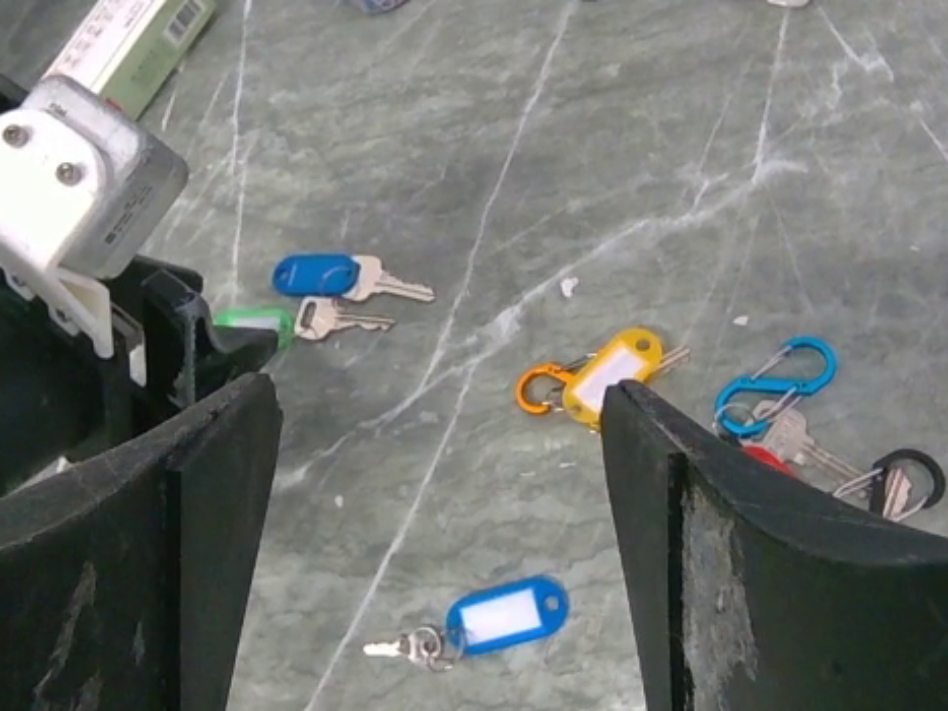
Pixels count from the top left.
**If the photo were rotated 360 degrees, which side would the blue carabiner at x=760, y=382 end up on, left or right?**
right

**Seen through the back of a slide of this image, which side holds the blue carabiner, right or left?**
left

**To slide the small box at x=122, y=51 to the horizontal centre of the photo, which way should it move, left or right?**
right

